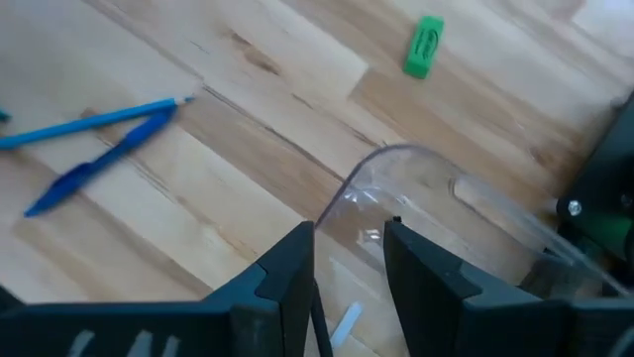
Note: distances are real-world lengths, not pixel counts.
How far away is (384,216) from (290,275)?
200mm

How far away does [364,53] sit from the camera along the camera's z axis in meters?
0.266

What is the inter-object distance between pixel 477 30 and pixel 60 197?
364 mm

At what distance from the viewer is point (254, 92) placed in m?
0.261

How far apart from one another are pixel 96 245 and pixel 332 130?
0.208 metres

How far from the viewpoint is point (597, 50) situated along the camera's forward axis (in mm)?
271

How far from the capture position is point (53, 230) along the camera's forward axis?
9.87 inches

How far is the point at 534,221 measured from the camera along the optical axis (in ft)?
0.862

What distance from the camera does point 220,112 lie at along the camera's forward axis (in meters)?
0.260

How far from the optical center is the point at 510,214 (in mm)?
262

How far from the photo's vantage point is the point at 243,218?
25.6 cm

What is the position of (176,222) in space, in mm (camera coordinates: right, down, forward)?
(-116, 34, 254)

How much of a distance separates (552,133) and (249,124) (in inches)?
9.91

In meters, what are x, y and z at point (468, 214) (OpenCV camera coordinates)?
(0.118, 0.028, 0.261)

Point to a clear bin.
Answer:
(435, 193)
